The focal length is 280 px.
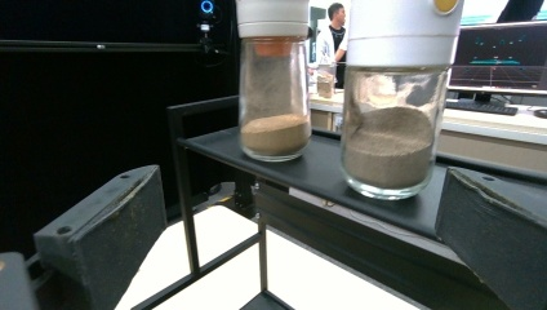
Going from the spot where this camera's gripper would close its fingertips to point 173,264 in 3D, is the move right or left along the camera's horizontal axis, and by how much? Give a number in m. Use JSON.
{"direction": "left", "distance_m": 0.201}

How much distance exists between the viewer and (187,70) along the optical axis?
1509mm

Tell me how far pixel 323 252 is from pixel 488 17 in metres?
2.929

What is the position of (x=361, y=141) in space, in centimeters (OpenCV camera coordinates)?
(5.3, -0.8, 16.6)

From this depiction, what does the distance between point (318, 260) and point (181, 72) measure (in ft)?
4.188

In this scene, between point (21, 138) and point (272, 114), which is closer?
point (272, 114)

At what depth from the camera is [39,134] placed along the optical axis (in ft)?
3.652

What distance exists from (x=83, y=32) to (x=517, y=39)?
2025mm

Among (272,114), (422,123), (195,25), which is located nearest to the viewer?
(422,123)

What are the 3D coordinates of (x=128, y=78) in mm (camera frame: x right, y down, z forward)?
(-672, -356, 1297)

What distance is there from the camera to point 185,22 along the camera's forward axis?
1413 mm

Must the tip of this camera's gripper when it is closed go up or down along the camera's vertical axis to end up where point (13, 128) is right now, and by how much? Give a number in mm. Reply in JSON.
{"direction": "up", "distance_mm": 105}

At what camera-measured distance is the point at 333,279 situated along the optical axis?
49.8cm

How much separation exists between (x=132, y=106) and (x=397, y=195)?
56.20 inches

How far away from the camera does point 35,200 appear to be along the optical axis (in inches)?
46.07

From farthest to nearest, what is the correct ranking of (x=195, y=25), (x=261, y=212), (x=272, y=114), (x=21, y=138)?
(x=195, y=25) → (x=21, y=138) → (x=261, y=212) → (x=272, y=114)

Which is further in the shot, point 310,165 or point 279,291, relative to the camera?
point 279,291

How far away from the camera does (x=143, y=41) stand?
4.261 ft

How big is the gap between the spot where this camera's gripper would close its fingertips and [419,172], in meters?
0.092

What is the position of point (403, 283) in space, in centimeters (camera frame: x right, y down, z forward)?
(12.4, 12.3, 26.6)

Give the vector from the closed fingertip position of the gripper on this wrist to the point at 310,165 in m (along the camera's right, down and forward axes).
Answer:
(0.020, 0.002, 0.108)

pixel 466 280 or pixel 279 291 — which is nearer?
pixel 466 280

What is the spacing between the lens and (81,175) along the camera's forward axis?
4.177 feet

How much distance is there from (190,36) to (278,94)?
4.679 ft

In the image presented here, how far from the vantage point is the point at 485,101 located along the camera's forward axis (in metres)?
1.526

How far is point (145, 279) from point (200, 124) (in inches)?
47.14

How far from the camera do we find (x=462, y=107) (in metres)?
1.422
